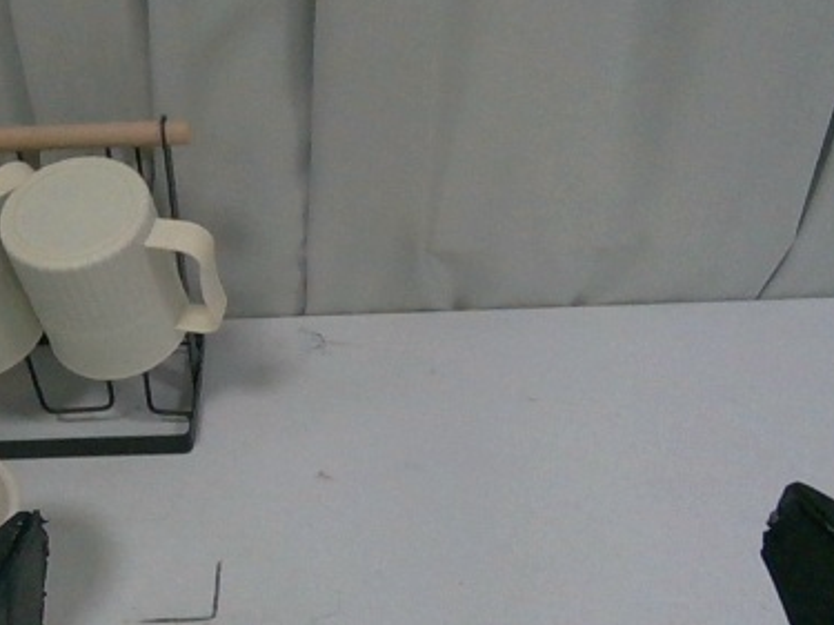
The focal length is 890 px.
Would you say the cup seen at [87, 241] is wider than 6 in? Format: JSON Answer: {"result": false}
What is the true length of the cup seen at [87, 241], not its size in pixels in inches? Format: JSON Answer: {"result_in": 4.6}
